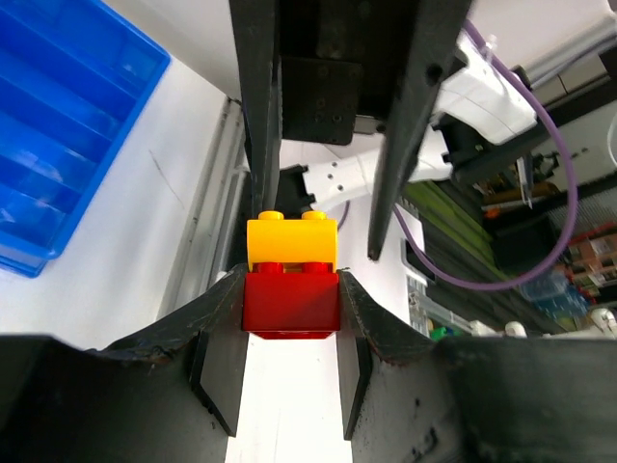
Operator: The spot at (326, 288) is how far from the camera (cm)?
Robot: I'd say 12.8 cm.
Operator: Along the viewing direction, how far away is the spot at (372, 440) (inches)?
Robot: Somewhere near 2.9 in.
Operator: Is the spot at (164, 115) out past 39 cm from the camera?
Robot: Yes
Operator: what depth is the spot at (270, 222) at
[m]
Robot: Roughly 0.136 m.
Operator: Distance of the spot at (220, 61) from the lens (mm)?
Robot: It's about 709 mm away.
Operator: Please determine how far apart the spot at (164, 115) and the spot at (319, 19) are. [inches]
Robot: Roughly 20.1 in.
